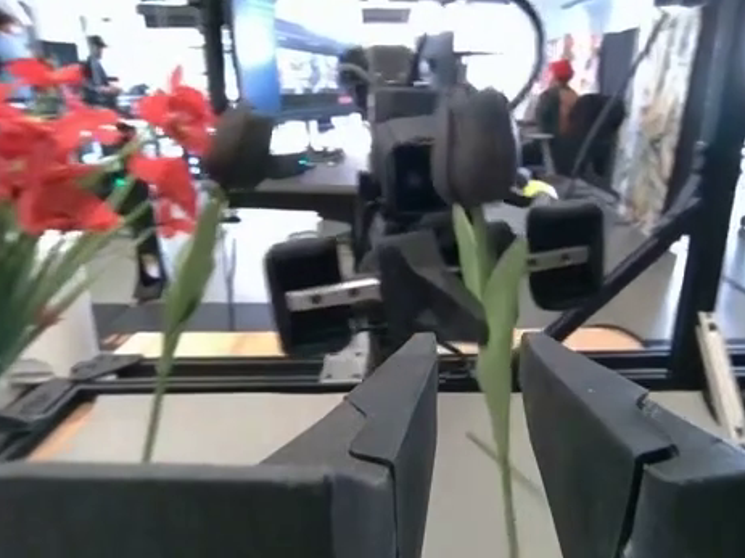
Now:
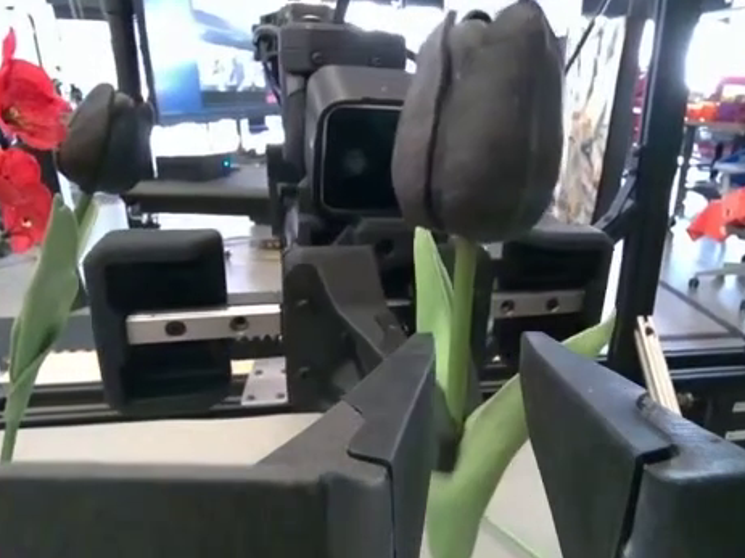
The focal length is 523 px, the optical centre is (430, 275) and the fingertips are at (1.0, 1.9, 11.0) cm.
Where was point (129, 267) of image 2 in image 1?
[286, 261]
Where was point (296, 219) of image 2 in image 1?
[381, 223]
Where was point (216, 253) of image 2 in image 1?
[333, 250]
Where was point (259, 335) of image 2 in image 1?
[367, 300]
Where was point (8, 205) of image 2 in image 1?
[170, 201]
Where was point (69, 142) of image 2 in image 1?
[213, 149]
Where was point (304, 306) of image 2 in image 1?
[395, 276]
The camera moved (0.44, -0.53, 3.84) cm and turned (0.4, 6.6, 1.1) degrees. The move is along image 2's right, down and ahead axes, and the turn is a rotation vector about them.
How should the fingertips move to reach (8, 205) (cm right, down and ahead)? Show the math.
Match in image 1: (170, 201)
Lens distortion: small
Corrected for the turn = (170, 201) rotated by (-0.4, -6.6, -1.1) degrees = (89, 206)
Shift in x = 89 - 8 = 81 px
Pixels from centre = 89 - 430 = -341 px
Depth = (focal length * move right - pixels from centre * move ahead) / shift = (523 * 0.44 - (-341) * 3.84) / 81 = (230.12 - (-1309.44)) / 81 = 1539.56 / 81 = 19.0 cm
Right of the camera ~ -15.5 cm
Down from the camera ~ -2.6 cm
Offset = (right, down, depth) - fingertips = (-15.5, -2.6, 19.0) - (1.0, 1.9, 11.0) = (-16.5, -4.5, 8.0) cm
Would closing now pinch that exact spot? no
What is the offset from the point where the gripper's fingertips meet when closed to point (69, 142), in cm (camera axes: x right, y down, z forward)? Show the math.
Match in image 1: (213, 149)
Lens distortion: small
Corrected for the turn = (213, 149) rotated by (-0.4, -6.6, -1.1) degrees = (136, 151)
Shift in x = 136 - 69 = 67 px
Pixels from centre = 136 - 430 = -294 px
Depth = (focal length * move right - pixels from centre * move ahead) / shift = (523 * 0.44 - (-294) * 3.84) / 67 = (230.12 - (-1128.96)) / 67 = 1359.08 / 67 = 20.3 cm
Right of the camera ~ -14.2 cm
Down from the camera ~ -5.2 cm
Offset = (right, down, depth) - fingertips = (-14.2, -5.2, 20.3) - (1.0, 1.9, 11.0) = (-15.2, -7.1, 9.3) cm
Would closing now pinch that exact spot? no
